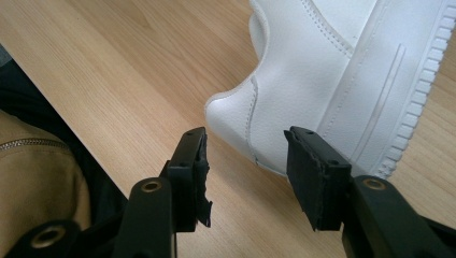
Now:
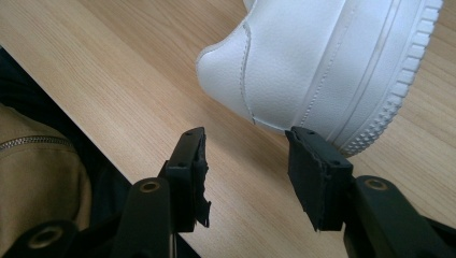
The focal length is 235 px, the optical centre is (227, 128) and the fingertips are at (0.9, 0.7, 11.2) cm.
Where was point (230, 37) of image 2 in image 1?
[238, 88]
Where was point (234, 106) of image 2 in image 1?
[240, 149]
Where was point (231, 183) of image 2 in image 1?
[232, 215]
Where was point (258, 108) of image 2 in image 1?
[262, 154]
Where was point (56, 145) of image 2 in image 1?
[51, 147]
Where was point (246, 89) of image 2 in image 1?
[251, 137]
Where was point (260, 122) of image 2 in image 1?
[263, 165]
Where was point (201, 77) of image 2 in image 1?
[209, 120]
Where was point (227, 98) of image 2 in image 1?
[233, 141]
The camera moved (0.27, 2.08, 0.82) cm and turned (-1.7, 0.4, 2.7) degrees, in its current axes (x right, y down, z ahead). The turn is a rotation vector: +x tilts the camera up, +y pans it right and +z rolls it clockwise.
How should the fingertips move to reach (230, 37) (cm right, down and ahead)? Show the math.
In image 1: (238, 88)
Lens distortion: small
With the camera's turn undone = (238, 88) rotated by (1.7, -0.4, -2.7) degrees = (234, 80)
Shift in y = 80 - 37 = 43 px
Pixels from centre = 80 - 128 = -48 px
Depth = (focal length × move down - pixels from centre × move ahead) / shift = (235 × 2.08 - (-48) × 0.82) / 43 = (488.8 - (-39.36)) / 43 = 528.16 / 43 = 12.3 cm
Right of the camera = (x - centre x) × depth / focal length = (230 - 227) × 12.3 / 235 = 0.2 cm
Down from the camera = (y - centre y) × depth / focal length = (37 - 128) × 12.3 / 235 = -4.8 cm
From the fingertips = (right, down, depth) - fingertips = (0.2, -4.8, 12.3) - (0.9, 0.7, 11.2) = (-0.7, -5.5, 1.1) cm
Between the fingers? no
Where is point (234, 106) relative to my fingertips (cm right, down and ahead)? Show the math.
In image 1: (240, 149)
Lens distortion: small
With the camera's turn undone = (240, 149) rotated by (1.7, -0.4, -2.7) degrees = (239, 141)
Shift in y = 141 - 106 = 35 px
Pixels from centre = 141 - 128 = 13 px
Depth = (focal length × move down - pixels from centre × move ahead) / shift = (235 × 2.08 - 13 × 0.82) / 35 = (488.8 - 10.66) / 35 = 478.14 / 35 = 13.7 cm
Right of the camera = (x - centre x) × depth / focal length = (234 - 227) × 13.7 / 235 = 0.4 cm
Down from the camera = (y - centre y) × depth / focal length = (106 - 128) × 13.7 / 235 = -1.3 cm
From the fingertips = (right, down, depth) - fingertips = (0.4, -1.3, 13.7) - (0.9, 0.7, 11.2) = (-0.5, -2.0, 2.5) cm
Between the fingers? no
